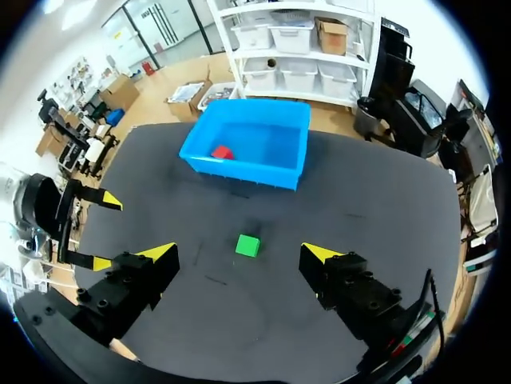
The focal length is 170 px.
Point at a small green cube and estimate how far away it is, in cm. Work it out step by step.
Location: (247, 247)
Edges: (237, 243), (258, 248)
Size in the image = √((258 - 237)² + (248 - 243)²) = 22 px
Physical size ≈ 3.3 cm
Depth = focal length × physical size / size in the image = 170 × 3.3 / 22 = 25.5 cm
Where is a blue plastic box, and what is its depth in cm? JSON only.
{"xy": [265, 132], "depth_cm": 36.5}
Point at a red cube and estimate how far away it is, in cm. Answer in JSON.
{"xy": [222, 152], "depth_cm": 32.8}
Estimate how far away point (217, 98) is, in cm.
145.3
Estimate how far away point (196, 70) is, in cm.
212.6
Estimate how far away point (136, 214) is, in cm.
35.0
